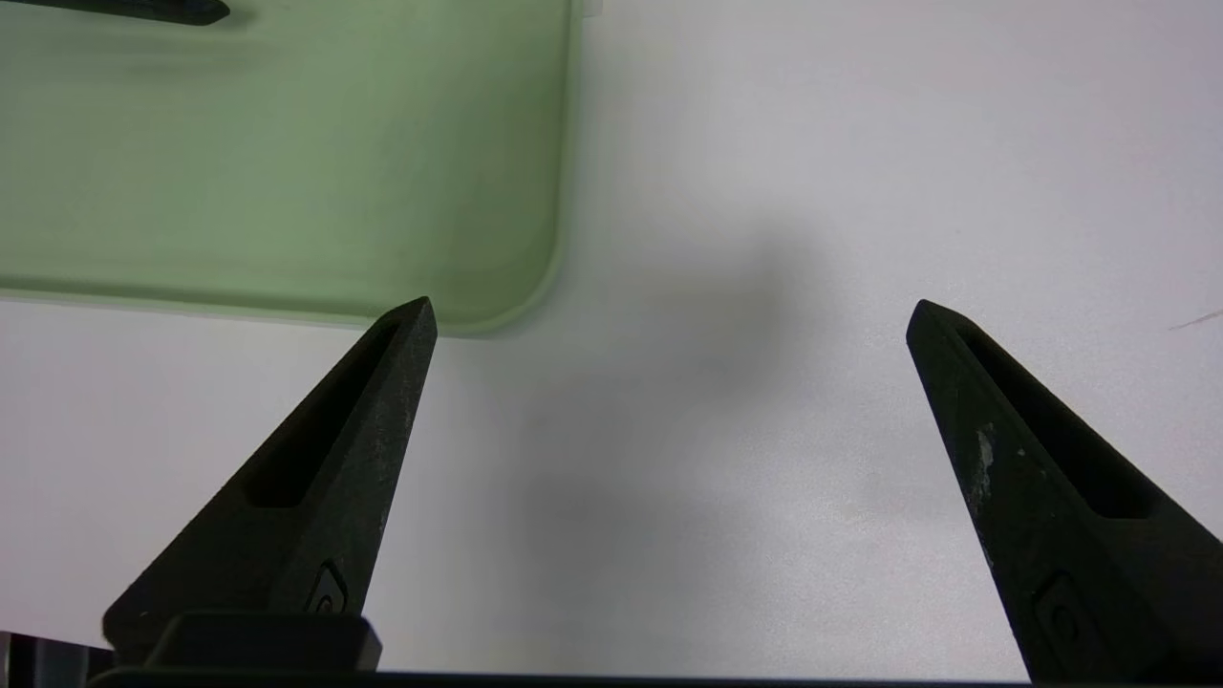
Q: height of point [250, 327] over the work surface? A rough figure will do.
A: ~0 cm.
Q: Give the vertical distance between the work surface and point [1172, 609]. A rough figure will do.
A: ~15 cm.
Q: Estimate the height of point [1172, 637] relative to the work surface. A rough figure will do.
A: ~15 cm.
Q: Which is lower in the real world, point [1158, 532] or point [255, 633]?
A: Point [1158, 532].
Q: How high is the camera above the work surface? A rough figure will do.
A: ~21 cm.
